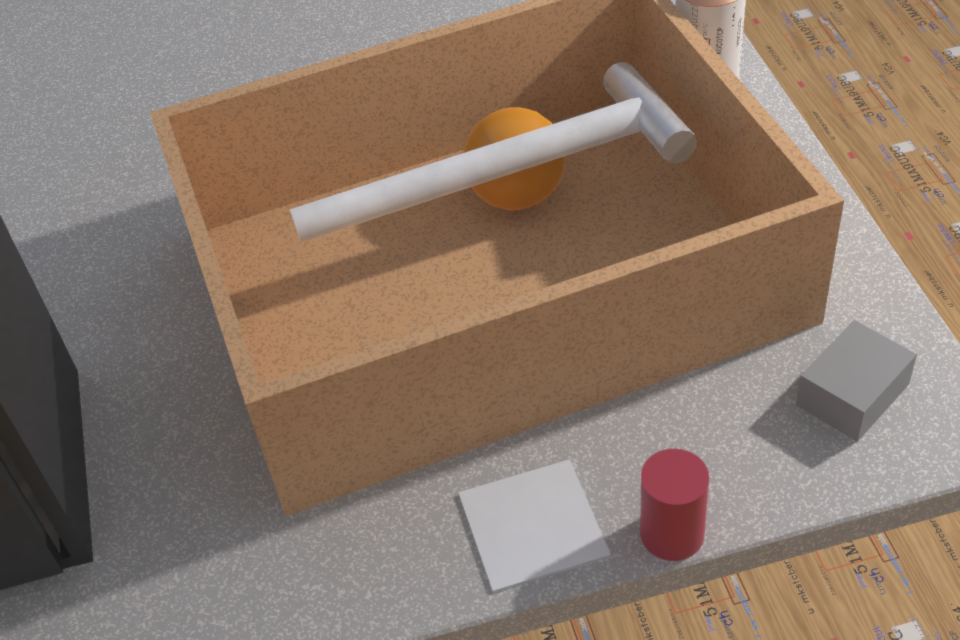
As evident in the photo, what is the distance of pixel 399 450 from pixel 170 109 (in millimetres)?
318

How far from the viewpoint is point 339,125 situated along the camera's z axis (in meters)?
1.01

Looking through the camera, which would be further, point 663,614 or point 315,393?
point 663,614

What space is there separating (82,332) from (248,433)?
174 millimetres

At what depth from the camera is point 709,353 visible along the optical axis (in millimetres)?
893

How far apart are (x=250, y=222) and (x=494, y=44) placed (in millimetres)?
241

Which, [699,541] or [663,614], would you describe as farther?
[663,614]

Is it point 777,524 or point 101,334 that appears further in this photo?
point 101,334

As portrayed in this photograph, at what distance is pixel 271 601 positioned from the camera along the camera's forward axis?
0.81 meters

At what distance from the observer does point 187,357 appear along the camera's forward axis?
37.33 inches

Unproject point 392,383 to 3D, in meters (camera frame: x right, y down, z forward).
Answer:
(-0.054, 0.039, 0.793)

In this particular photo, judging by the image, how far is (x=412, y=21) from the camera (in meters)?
1.21

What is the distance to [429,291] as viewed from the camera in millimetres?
968

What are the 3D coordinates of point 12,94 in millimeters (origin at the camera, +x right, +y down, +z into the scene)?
(-429, -207, 1182)

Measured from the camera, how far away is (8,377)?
29.27 inches

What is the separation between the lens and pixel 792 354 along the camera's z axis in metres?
0.90

